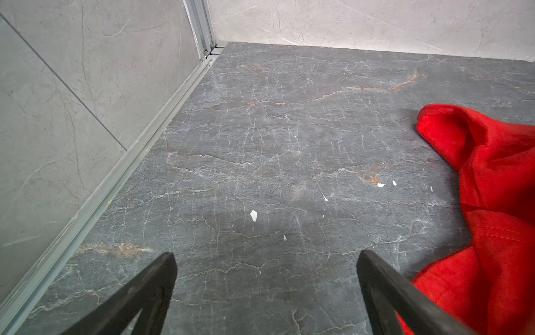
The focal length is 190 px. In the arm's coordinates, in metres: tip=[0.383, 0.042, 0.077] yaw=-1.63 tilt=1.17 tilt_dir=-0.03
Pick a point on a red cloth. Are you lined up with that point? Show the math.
Red cloth: pixel (480, 283)
Going straight down, the gripper lands at: (270, 289)
Offset right in the image ≈ 0.148 m
Offset up in the image ≈ 0.000 m
Image right, in the arm's axes = (cos(yaw), sin(yaw)) = (cos(-1.63), sin(-1.63)) = (-0.059, -0.998)
Image up, in the arm's axes = (-sin(yaw), cos(yaw)) = (0.998, -0.059)
Move = offset right × image right + offset up × image up = 0.148 × (-0.059, -0.998) + 0.000 × (0.998, -0.059) = (-0.009, -0.148) m
Goal = tip + move = (0.383, 0.042) + (-0.009, -0.148) = (0.374, -0.106) m
Distance to move = √((-0.009)² + (-0.148)²) = 0.148 m
Lined up (within 0.02 m)? 0.148 ≥ 0.02, so no
